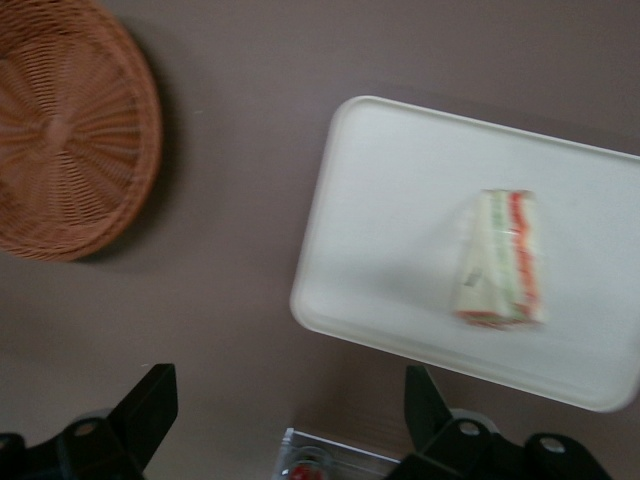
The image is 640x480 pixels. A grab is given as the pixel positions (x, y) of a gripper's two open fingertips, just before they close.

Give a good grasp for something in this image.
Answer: [[468, 231], [555, 248]]

